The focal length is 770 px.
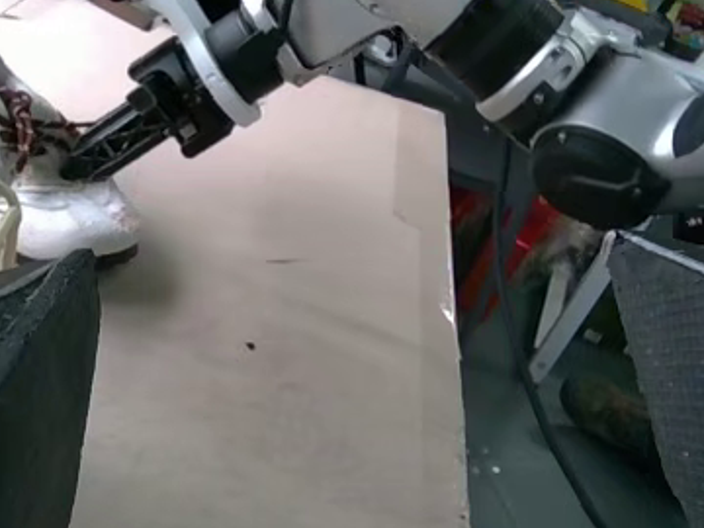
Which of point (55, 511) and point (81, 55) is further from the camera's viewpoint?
point (81, 55)

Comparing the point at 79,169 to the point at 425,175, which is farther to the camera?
the point at 425,175

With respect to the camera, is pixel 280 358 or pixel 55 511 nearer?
pixel 55 511

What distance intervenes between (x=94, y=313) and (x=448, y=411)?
320mm

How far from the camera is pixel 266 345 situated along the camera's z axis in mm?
393

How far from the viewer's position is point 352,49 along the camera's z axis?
1.240 feet

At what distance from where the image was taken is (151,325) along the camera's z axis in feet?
1.231

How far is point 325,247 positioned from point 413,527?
19.2 centimetres

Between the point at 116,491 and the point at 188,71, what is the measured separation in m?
0.198

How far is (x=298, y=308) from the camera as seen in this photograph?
424 millimetres

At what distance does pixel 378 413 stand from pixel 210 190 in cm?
18.7

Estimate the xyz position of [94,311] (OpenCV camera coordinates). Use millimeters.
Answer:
(-33, 6, 97)

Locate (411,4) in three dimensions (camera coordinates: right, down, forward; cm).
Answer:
(2.8, -12.0, 35.2)

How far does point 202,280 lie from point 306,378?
0.264 ft

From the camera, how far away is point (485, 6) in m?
0.352

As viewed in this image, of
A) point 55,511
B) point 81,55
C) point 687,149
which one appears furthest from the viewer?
point 81,55

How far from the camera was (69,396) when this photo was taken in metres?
0.086

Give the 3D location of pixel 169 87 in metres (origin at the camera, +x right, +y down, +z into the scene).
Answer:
(-0.090, -0.089, 0.373)

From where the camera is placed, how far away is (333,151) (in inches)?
22.72

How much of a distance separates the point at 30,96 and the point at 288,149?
0.712ft

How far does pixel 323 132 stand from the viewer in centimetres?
59.7

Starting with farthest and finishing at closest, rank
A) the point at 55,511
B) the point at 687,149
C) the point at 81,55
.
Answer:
1. the point at 81,55
2. the point at 687,149
3. the point at 55,511

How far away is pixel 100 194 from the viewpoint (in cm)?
38.7
